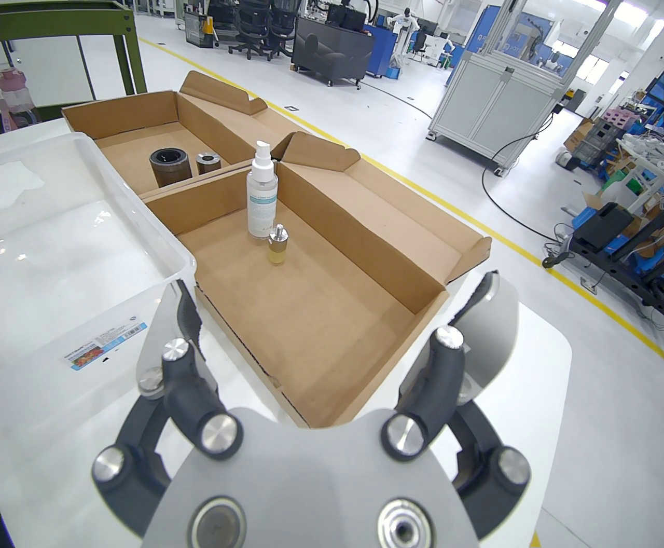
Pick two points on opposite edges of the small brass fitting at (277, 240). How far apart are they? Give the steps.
Physical size ≈ 5.9 cm
Opposite edges: (273, 264), (281, 224)
Size in pixels = √((281 − 273)² + (264 − 224)²) = 41 px
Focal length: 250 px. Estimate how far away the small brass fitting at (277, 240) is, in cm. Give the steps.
Depth = focal length × physical size / size in pixels = 250 × 5.9 / 41 = 36.0 cm
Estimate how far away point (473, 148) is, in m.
2.527
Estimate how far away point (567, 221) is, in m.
2.124
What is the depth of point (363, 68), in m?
3.526
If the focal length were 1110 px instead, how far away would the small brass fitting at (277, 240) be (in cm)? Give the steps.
Depth = focal length × physical size / size in pixels = 1110 × 5.9 / 41 = 159.7 cm
